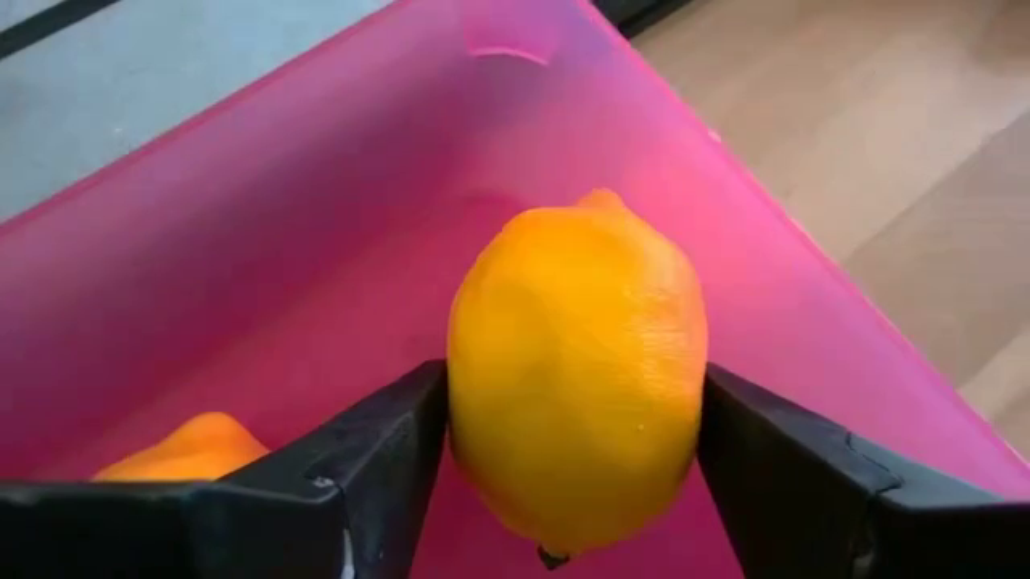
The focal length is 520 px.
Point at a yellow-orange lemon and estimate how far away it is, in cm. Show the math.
Position in the image: (575, 370)
Edge pixels: (448, 373), (704, 373)
Size in pixels = 704 - 448 = 256 px
Physical size ≈ 4.5 cm
Depth = focal length × physical size / size in pixels = 520 × 4.5 / 256 = 9.1 cm
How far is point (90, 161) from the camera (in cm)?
15.9
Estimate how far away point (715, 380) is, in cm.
9.3
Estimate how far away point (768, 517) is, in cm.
7.5
